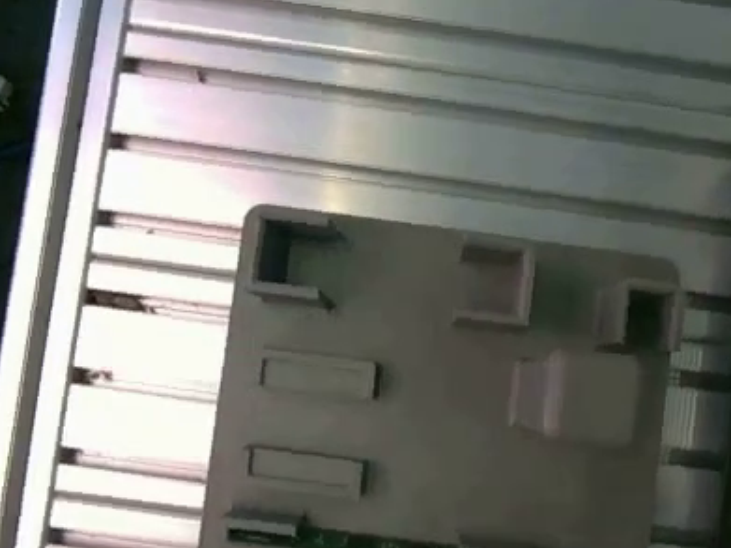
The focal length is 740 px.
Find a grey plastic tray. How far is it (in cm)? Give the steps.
Pixel: (444, 397)
Endpoints: (218, 415), (654, 468)
Apparent size = √((654 − 218)² + (468 − 415)²) = 439 px
Actual size ≈ 21.4 cm
Depth = focal length × actual size ÷ apparent size = 740 × 21.4 ÷ 439 = 36.1 cm
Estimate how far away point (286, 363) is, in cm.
35.2
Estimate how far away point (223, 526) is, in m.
0.353
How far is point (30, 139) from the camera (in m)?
1.188
